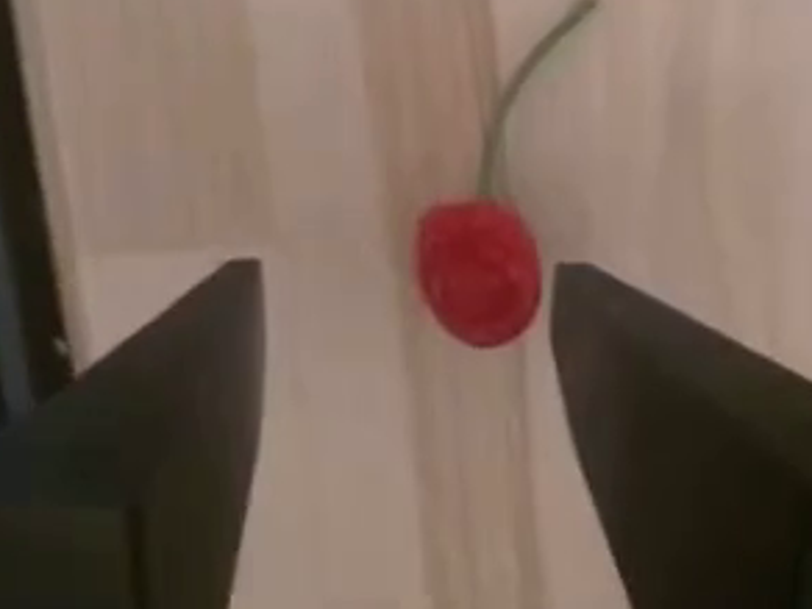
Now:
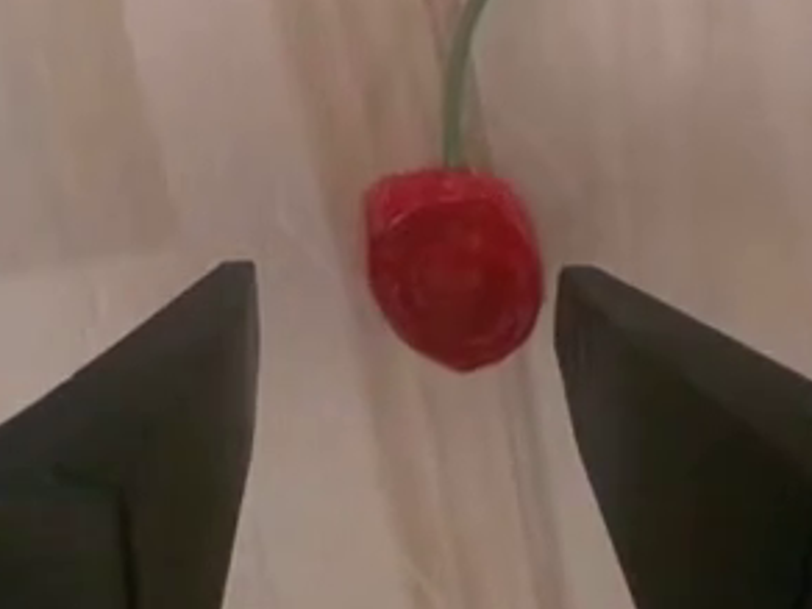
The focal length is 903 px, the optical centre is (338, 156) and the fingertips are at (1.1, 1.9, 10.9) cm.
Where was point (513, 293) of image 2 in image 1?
[521, 293]
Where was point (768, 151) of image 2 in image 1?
[708, 199]
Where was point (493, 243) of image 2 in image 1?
[510, 257]
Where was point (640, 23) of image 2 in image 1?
[625, 109]
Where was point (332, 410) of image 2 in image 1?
[378, 372]
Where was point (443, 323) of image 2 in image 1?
[467, 313]
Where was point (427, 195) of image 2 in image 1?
[464, 221]
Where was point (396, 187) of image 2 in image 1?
[441, 214]
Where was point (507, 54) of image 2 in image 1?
[529, 124]
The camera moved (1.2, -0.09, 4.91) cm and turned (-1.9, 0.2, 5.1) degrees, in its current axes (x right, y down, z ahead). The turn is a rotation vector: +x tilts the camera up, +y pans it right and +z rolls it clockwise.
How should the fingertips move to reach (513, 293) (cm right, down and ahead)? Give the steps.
Match in image 1: (521, 293)
Lens distortion: small
Without the rotation = (521, 293) rotated by (1.9, -0.2, -5.1) degrees = (527, 246)
Shift in y = 246 - 293 = -47 px
Pixels from centre = 246 - 156 = 90 px
Depth = (focal length * move down - pixels from centre * move ahead) / shift = (903 * (-0.09) - 90 * 4.91) / (-47) = (-81.27 - 441.9) / (-47) = -523.17 / (-47) = 11.1 cm
Right of the camera = (x - centre x) * depth / focal length = (513 - 338) * 11.1 / 903 = 2.2 cm
Down from the camera = (y - centre y) * depth / focal length = (293 - 156) * 11.1 / 903 = 1.7 cm
From the fingertips = (right, down, depth) - fingertips = (2.2, 1.7, 11.1) - (1.1, 1.9, 10.9) = (1.1, -0.2, 0.2) cm
If I closed now, would that point be between the fingertips? yes
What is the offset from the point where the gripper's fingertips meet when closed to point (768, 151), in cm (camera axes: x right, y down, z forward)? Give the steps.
Match in image 1: (708, 199)
Lens distortion: small
Without the rotation = (708, 199) rotated by (1.9, -0.2, -5.1) degrees = (705, 136)
Shift in x = 705 - 768 = -63 px
Pixels from centre = 705 - 338 = 367 px
Depth = (focal length * move right - pixels from centre * move ahead) / shift = (903 * 1.2 - 367 * 4.91) / (-63) = (1083.6 - 1801.97) / (-63) = -718.37 / (-63) = 11.4 cm
Right of the camera = (x - centre x) * depth / focal length = (768 - 338) * 11.4 / 903 = 5.4 cm
Down from the camera = (y - centre y) * depth / focal length = (151 - 156) * 11.4 / 903 = -0.1 cm
From the fingertips = (right, down, depth) - fingertips = (5.4, -0.1, 11.4) - (1.1, 1.9, 10.9) = (4.3, -2.0, 0.5) cm
If I closed now, would that point be between the fingertips? maybe
